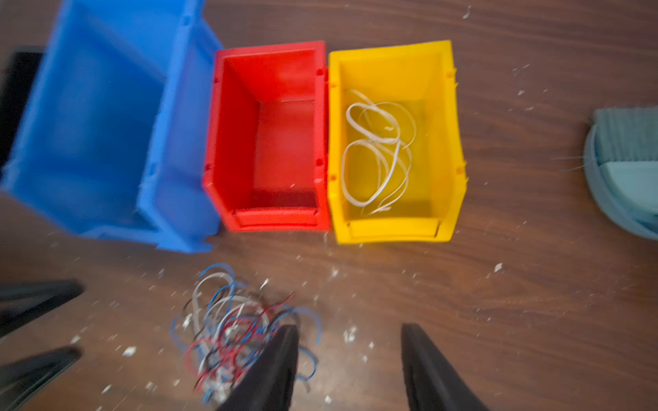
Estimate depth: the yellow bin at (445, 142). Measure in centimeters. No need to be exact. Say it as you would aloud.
twenty-four centimetres
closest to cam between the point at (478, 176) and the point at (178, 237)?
the point at (178, 237)
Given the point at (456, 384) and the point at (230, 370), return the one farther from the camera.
the point at (230, 370)
